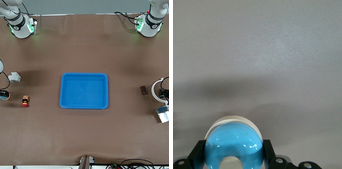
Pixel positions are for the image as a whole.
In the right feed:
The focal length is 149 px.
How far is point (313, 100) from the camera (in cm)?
20.7
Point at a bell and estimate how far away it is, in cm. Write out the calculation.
Location: (233, 151)
Edges: (204, 149), (263, 149)
Size in the image = 263 - 204 = 59 px
Real size ≈ 5.3 cm
Distance = focal length · real size / size in the image = 149 · 5.3 / 59 = 13.4 cm
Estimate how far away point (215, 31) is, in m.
0.198
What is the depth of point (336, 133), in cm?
21.3
